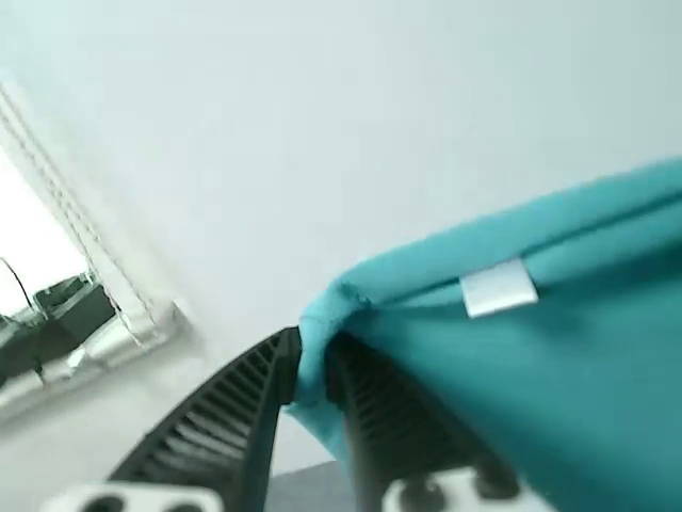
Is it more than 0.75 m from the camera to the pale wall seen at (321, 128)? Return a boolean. false
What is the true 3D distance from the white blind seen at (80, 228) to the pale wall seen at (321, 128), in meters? 0.299
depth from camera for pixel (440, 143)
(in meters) 0.470
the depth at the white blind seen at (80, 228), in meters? 0.547
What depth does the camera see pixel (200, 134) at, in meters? 0.499
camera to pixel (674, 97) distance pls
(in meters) 0.425
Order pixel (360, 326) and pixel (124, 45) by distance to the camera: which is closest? pixel (360, 326)
